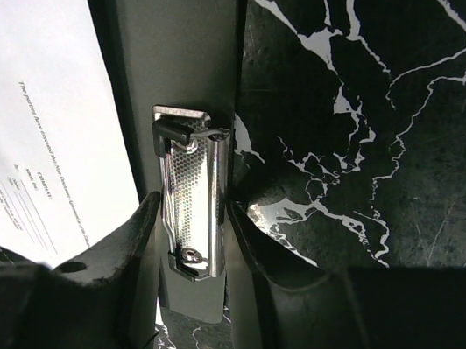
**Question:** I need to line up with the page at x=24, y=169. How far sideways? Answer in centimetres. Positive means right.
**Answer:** -10

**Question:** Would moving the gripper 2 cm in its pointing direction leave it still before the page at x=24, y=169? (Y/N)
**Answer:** Y

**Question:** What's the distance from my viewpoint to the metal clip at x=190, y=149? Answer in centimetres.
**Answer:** 13

